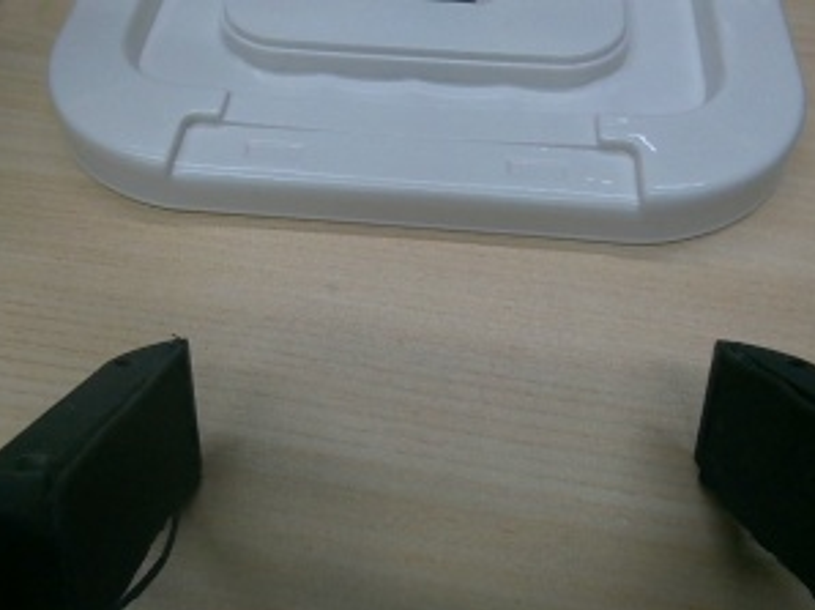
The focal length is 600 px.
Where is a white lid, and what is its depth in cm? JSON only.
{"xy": [583, 118], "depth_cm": 13.1}
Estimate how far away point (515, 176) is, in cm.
11.9
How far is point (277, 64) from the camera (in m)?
0.14
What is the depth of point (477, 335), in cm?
11.6
